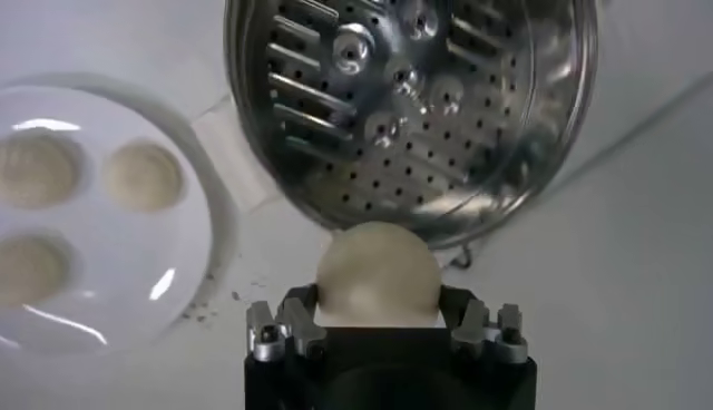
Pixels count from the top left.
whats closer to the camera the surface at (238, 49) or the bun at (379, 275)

The bun at (379, 275).

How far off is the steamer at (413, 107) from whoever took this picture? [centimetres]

34.5 centimetres.

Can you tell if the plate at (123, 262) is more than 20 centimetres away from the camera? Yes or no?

Yes.

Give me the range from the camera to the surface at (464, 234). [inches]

12.3 inches.

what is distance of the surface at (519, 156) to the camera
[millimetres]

338 millimetres.

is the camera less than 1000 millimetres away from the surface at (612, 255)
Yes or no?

Yes.

